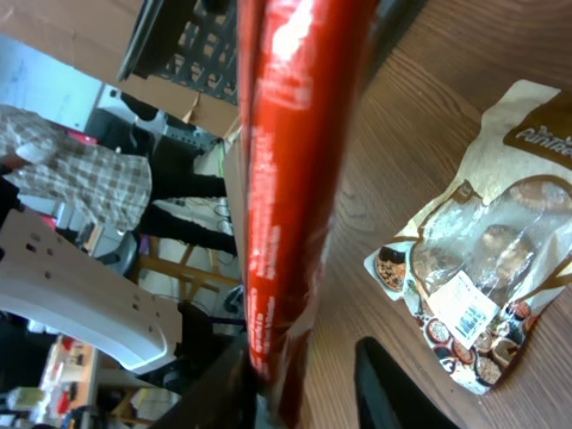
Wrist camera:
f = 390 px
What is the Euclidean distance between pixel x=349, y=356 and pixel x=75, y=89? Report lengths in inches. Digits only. 164.2
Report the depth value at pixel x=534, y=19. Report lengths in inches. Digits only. 13.1
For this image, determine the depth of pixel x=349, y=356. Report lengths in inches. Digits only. 15.8
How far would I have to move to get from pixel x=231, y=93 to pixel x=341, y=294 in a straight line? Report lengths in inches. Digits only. 10.9
